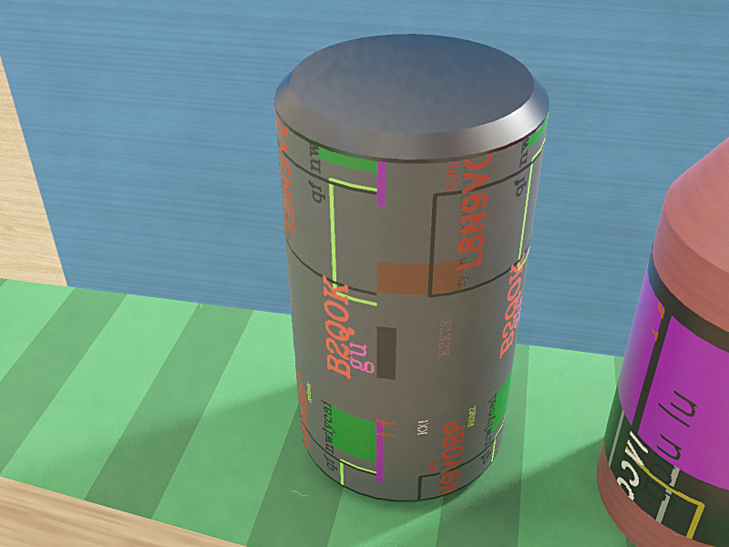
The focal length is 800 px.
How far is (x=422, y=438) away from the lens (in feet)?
0.720

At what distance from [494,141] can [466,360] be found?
6.1 centimetres

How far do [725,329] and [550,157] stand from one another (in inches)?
14.56

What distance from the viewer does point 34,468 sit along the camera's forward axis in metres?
0.252

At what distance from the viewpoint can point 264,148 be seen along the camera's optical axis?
1.876ft

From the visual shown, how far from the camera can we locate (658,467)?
20.8 cm

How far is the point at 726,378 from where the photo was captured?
0.181 meters

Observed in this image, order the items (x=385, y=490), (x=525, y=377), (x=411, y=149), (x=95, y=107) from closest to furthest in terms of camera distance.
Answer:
(x=411, y=149), (x=385, y=490), (x=525, y=377), (x=95, y=107)

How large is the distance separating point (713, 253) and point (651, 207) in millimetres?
387

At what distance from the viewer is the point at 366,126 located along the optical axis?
17.1cm

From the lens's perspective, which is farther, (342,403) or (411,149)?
(342,403)

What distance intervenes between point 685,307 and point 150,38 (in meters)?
0.449

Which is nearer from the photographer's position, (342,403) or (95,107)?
(342,403)

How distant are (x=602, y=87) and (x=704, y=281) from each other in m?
0.350

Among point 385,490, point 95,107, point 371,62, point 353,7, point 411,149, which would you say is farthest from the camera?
point 95,107

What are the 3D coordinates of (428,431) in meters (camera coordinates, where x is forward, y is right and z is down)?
(0.218, 0.018, 0.043)

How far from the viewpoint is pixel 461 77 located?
191 mm

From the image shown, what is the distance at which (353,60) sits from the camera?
0.656 ft

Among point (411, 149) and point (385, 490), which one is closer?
point (411, 149)

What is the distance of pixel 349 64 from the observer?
0.198 m

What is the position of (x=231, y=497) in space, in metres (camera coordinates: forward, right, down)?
(0.242, -0.040, 0.068)

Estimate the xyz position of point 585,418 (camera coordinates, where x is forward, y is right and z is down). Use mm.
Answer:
(267, 74, 48)

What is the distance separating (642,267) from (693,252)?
0.411 meters
